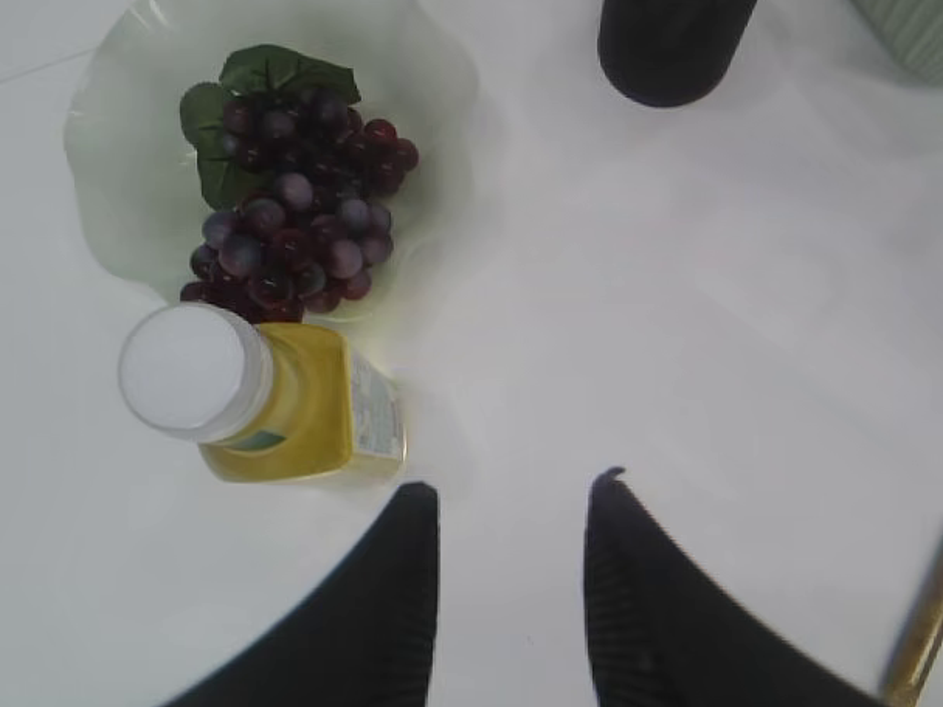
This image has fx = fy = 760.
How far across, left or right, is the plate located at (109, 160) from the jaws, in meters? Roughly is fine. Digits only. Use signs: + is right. -0.21
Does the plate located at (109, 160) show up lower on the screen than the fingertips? no
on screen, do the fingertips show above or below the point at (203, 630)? above
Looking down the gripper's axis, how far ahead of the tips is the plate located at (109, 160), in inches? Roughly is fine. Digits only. 12
